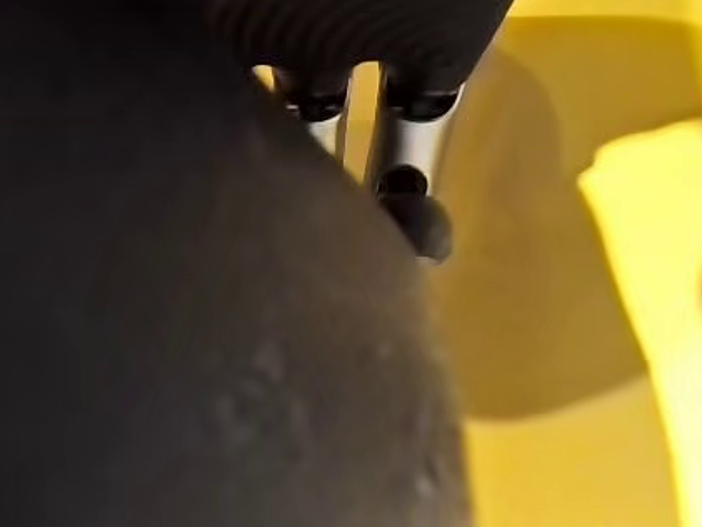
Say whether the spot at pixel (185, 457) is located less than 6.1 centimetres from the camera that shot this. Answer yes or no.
yes
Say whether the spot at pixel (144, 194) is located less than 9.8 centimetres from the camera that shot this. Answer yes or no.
yes
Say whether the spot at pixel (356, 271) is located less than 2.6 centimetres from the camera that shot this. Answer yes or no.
no
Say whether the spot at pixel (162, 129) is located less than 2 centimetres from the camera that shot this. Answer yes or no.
no
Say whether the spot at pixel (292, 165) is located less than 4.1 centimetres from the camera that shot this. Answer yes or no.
no
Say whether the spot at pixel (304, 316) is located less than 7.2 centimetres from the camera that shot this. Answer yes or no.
yes
